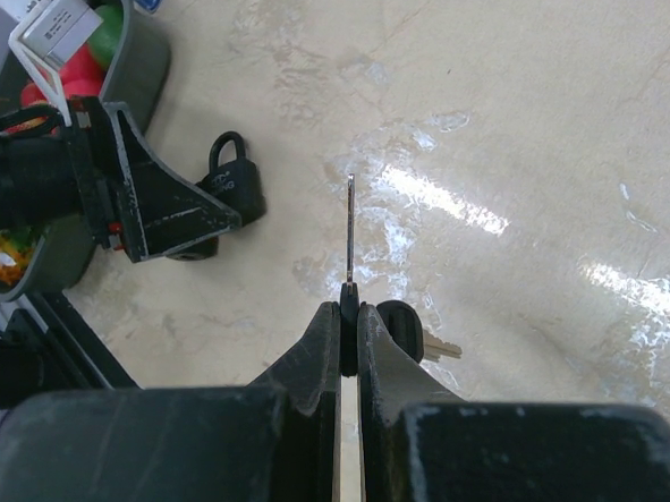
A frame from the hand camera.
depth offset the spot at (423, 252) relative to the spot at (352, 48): -0.062 meters
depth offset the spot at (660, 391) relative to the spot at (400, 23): -0.122 meters
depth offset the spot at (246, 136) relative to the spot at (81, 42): 0.132 meters
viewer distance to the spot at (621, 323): 0.227 meters
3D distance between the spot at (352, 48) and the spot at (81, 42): 0.189 meters
